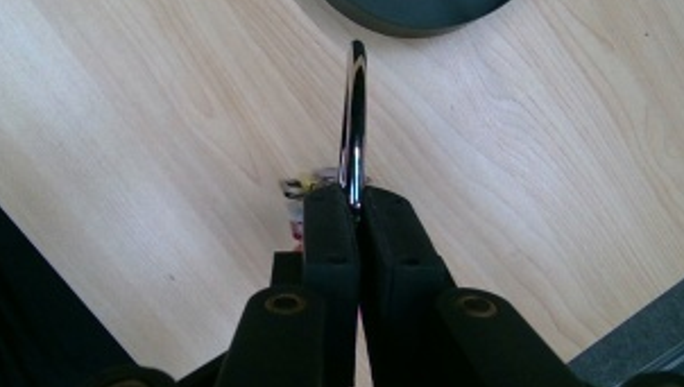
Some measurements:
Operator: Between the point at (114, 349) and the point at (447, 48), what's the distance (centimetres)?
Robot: about 30.2 cm
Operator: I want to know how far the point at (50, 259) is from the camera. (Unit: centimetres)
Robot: about 29.0 cm
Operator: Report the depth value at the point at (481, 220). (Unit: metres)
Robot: about 0.326 m
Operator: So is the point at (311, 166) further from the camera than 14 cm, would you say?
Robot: yep
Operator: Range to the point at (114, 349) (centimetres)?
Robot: about 33.6 cm
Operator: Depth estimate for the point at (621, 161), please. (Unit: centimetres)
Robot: about 33.5 cm
